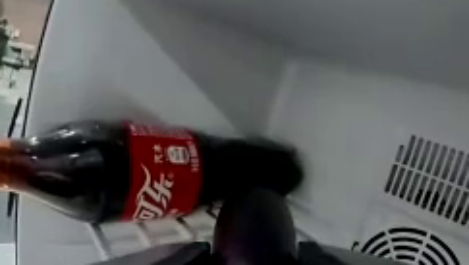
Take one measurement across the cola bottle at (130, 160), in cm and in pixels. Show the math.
Actual size: about 5.3 cm
Opposite edges: (130, 122), (130, 219)
Apparent size = 219 - 122 = 97 px
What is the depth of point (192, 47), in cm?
21.4
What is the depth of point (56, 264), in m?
0.179
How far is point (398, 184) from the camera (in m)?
0.195
